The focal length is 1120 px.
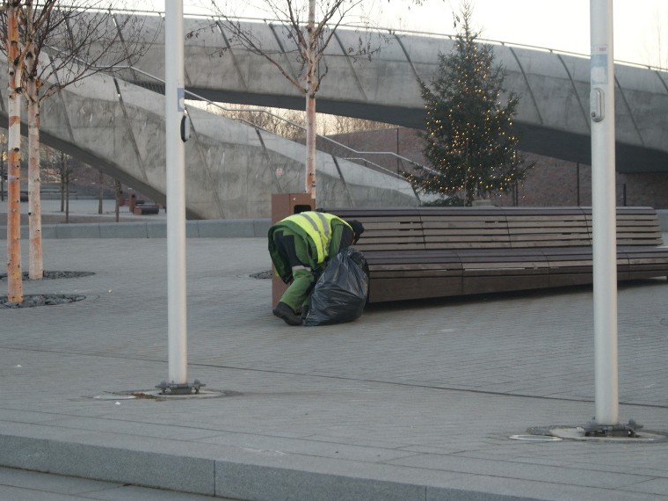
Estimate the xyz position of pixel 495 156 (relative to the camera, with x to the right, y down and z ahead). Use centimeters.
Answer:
(430, -250, 2983)

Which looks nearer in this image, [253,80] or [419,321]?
[419,321]

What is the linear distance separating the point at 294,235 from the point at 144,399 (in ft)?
14.6

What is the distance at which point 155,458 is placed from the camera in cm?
530

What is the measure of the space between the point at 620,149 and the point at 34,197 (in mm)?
32624

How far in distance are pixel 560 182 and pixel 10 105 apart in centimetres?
4109

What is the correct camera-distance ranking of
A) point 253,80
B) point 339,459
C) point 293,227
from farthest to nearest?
point 253,80
point 293,227
point 339,459

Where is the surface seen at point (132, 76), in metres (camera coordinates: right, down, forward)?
(-6.53, -5.65, 36.18)

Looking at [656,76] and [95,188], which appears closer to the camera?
[656,76]

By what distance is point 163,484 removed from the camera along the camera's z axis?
17.3ft

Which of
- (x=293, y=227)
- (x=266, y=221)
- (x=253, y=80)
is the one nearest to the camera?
(x=293, y=227)

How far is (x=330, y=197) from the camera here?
33.4 meters

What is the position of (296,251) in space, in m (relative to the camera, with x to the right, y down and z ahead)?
(-0.39, 0.01, 11.59)

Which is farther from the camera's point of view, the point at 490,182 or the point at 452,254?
the point at 490,182

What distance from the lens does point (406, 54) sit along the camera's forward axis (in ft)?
137

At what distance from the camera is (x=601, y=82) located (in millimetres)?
5681

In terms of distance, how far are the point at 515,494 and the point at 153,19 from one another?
36.9 meters

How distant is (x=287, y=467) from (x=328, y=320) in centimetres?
665

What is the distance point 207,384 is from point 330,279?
339 cm

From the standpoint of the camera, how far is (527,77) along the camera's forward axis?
42.8 m

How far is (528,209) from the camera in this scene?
47.5 feet

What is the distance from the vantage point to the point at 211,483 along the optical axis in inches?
201

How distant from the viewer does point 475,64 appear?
3028cm
